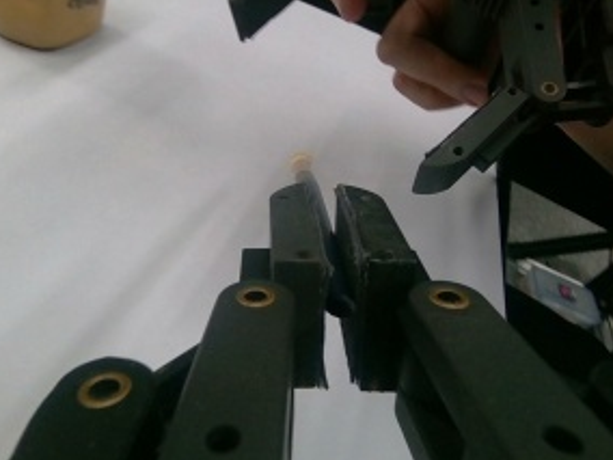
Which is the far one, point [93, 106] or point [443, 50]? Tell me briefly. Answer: The more distant is point [93, 106].
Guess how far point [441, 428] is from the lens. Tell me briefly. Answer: Estimated at 74 mm.
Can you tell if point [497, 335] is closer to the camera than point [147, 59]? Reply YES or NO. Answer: YES
